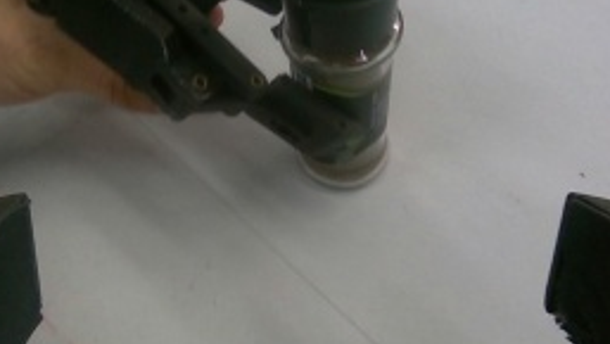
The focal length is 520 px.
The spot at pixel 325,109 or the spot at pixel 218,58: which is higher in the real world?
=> The spot at pixel 218,58 is higher.
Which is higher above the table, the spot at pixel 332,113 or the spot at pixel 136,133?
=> It's the spot at pixel 332,113.
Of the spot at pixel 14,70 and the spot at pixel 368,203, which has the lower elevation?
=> The spot at pixel 368,203 is lower.
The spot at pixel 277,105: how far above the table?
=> It's 65 mm up.
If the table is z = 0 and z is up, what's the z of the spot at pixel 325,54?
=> Its height is 82 mm.
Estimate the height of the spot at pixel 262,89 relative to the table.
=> Its height is 72 mm.
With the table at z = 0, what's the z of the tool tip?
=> The tips are 103 mm up.
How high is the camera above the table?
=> The camera is at 200 mm.
